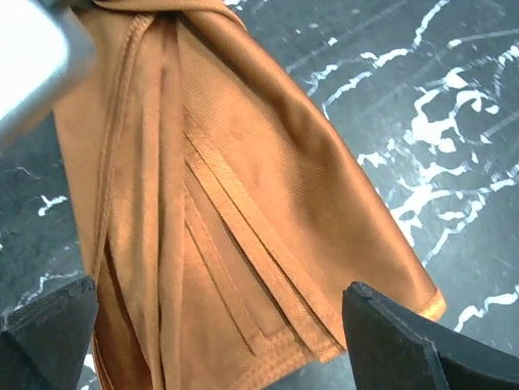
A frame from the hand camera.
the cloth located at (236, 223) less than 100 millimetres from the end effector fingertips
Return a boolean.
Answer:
True
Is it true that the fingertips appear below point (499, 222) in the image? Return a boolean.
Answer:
True
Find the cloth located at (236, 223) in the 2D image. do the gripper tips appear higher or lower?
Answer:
Lower
